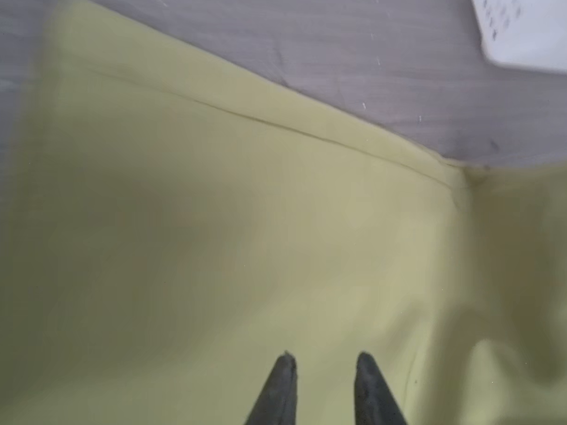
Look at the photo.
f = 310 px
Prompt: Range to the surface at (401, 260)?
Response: About 7.5 inches

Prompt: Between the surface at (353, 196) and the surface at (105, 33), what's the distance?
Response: About 6.2 inches

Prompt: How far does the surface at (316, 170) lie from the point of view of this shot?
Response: About 7.4 inches

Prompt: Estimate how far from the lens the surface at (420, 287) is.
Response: About 7.4 inches

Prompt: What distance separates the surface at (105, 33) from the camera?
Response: About 6.8 inches

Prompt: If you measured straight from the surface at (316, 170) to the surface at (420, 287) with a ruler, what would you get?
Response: About 3.7 inches

